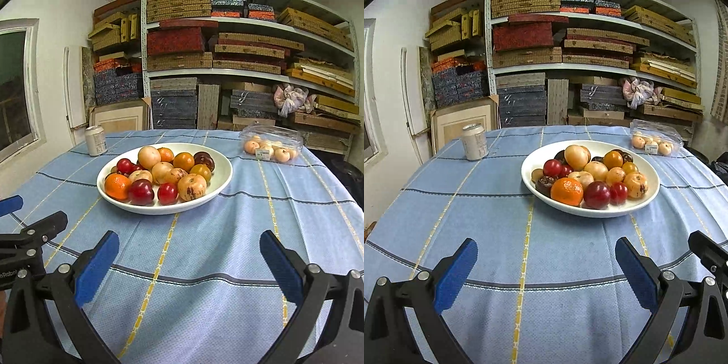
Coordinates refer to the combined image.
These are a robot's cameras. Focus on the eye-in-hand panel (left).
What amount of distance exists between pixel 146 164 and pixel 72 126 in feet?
4.745

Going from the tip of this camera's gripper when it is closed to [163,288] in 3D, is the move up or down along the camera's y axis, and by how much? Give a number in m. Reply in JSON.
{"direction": "down", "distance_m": 0.074}

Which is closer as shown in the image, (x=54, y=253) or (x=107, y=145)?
(x=54, y=253)

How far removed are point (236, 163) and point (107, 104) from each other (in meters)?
1.491

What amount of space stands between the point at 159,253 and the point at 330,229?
0.869ft

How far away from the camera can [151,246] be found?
208mm

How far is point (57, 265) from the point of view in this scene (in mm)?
169

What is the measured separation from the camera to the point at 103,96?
143.1cm

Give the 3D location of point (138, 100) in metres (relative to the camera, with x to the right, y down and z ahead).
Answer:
(-0.363, -0.671, 1.278)

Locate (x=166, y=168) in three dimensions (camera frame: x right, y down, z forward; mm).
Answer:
(-27, -23, 300)

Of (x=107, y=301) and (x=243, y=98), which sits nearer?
(x=107, y=301)

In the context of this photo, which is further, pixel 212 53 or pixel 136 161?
pixel 212 53

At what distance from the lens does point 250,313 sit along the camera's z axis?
0.122 meters

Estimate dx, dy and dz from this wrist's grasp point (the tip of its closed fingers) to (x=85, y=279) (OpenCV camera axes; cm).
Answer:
(-5.3, 0.8, -6.6)

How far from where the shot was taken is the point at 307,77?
2.743 feet

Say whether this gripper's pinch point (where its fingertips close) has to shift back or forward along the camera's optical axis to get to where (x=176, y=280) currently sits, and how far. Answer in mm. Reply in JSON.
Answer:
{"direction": "forward", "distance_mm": 36}

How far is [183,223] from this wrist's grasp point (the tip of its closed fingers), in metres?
0.114

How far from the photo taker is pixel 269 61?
0.946 metres

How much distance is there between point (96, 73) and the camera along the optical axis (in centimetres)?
131.6

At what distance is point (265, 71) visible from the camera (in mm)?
971

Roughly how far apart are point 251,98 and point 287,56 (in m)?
0.513

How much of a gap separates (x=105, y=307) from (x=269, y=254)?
0.168 meters

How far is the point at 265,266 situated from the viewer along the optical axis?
16.6cm

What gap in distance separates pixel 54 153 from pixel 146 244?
57.18 inches

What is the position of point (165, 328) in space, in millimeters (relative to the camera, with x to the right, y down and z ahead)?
(-17, 136, 117)

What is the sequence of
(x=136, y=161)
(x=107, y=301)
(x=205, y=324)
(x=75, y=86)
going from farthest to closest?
(x=75, y=86) → (x=136, y=161) → (x=107, y=301) → (x=205, y=324)

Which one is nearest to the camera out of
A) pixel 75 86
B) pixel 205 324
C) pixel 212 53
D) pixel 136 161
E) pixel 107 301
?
pixel 205 324
